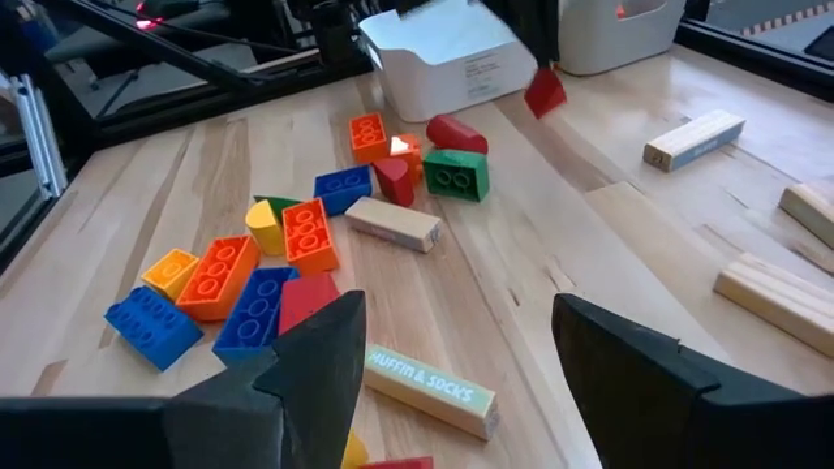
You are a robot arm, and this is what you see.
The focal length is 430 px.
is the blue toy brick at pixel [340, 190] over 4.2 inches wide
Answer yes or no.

no

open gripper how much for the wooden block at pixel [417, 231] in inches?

1.0 inches

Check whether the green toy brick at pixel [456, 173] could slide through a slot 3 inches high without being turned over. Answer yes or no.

yes

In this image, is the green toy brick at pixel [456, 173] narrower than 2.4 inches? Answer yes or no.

yes

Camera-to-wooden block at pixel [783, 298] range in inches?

8.2 inches

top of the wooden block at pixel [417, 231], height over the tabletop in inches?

0.6 inches

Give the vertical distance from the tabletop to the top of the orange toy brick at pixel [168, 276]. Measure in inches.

0.9 inches

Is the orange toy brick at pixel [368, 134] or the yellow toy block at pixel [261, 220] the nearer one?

the yellow toy block

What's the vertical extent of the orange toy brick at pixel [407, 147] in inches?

1.2 inches

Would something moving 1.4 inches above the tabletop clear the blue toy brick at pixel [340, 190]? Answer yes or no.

yes

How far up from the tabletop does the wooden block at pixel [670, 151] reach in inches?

0.6 inches

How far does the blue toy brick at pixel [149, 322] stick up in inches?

0.9 inches

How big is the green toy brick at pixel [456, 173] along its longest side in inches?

2.0 inches

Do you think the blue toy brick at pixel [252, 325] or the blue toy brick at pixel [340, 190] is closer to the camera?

the blue toy brick at pixel [252, 325]

